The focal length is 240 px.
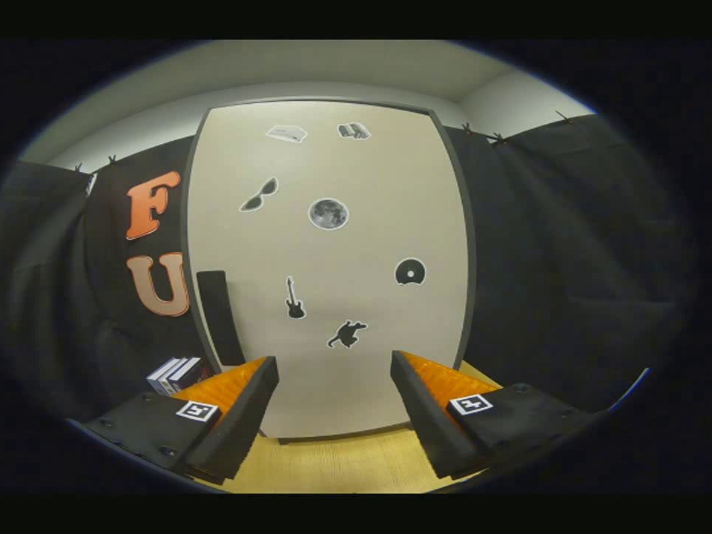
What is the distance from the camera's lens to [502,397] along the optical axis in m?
0.077

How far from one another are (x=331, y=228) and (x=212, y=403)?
9.58 inches

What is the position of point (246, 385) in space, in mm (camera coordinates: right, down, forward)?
(-57, 72, 105)

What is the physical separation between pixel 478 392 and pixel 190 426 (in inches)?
4.92

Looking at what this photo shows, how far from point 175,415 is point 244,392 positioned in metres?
0.044

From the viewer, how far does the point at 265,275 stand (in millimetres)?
273

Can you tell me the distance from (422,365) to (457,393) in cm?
3.9

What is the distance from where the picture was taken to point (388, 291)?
1.006 feet

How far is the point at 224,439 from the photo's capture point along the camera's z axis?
0.055 m

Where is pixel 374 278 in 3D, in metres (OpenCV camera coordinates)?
(0.023, 0.016, 0.301)

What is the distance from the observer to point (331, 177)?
0.926 ft

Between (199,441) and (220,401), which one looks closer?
(199,441)

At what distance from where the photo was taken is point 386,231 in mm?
300

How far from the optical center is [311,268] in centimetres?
28.4

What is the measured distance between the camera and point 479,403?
0.251 ft

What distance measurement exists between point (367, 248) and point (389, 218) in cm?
5.3

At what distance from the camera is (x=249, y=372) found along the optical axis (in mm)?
122

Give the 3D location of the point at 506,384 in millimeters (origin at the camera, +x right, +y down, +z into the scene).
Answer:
(861, 722, 1004)
